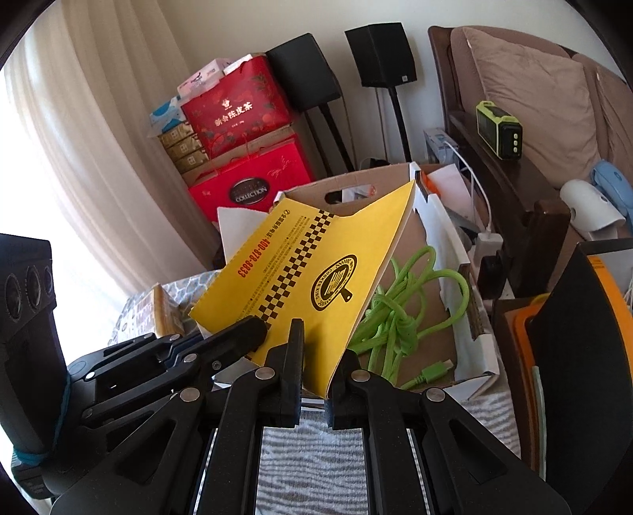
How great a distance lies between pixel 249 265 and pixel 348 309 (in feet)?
0.26

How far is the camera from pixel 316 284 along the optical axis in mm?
149

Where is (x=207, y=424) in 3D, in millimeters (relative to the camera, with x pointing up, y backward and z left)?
(-53, -63, 34)

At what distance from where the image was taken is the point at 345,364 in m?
0.09

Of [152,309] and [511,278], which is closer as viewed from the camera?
[152,309]

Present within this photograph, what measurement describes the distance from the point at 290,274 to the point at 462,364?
13.3 cm

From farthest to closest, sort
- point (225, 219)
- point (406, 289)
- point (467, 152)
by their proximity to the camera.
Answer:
point (467, 152) > point (225, 219) > point (406, 289)

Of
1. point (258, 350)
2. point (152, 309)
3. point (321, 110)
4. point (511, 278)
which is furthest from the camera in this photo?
point (321, 110)

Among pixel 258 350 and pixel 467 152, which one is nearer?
pixel 258 350

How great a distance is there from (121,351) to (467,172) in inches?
30.29

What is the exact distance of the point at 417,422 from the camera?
0.203ft

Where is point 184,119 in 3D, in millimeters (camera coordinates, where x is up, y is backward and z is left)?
(430, -563, 374)

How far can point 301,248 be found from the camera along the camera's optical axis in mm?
171

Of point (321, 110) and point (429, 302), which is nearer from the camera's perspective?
point (429, 302)

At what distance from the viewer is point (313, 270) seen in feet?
0.52

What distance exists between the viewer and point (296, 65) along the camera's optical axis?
0.51 metres

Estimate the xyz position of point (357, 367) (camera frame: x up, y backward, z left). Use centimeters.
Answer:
(-4.0, -8.8, -1.9)

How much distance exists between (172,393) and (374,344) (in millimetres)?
126

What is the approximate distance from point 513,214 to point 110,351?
53.1 centimetres

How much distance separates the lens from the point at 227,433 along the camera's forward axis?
0.170 ft

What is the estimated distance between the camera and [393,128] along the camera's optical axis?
0.80 metres

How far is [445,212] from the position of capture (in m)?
0.18

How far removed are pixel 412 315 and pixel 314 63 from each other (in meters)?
0.67
